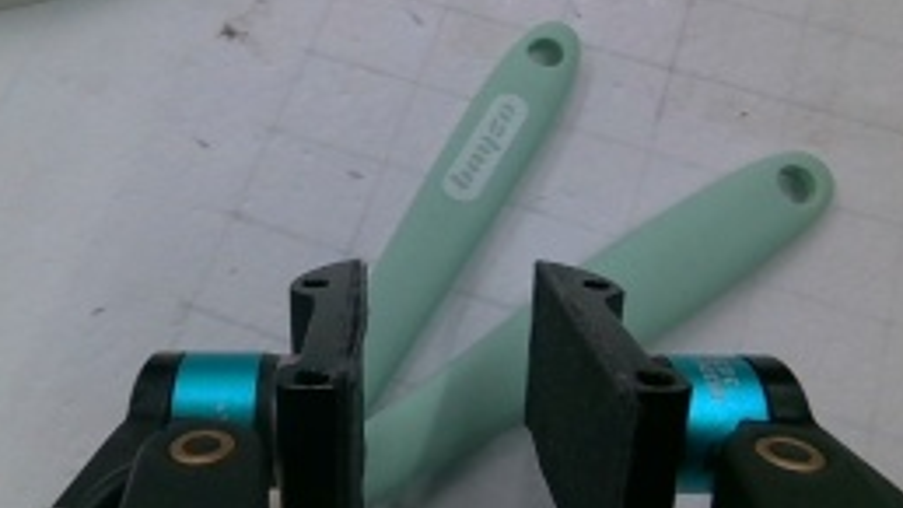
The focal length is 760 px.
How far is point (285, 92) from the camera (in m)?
0.15
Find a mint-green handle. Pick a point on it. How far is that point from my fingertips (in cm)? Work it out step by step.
Where the fingertips would meet: pixel (443, 331), depth: about 11.2 cm
Mint-green handle: pixel (502, 134), depth: about 14.0 cm
Forward = object depth - fingertip depth = 14.0 - 11.2 = 2.8 cm
Right of the fingertips: about 1.3 cm
Down from the fingertips: about -3.5 cm
Straight-line distance = sqrt(forward^2 + right^2 + down^2) = sqrt(2.8^2 + 1.3^2 + (-3.5)^2) = 4.7 cm
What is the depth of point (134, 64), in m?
0.16
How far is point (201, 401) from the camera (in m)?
0.08
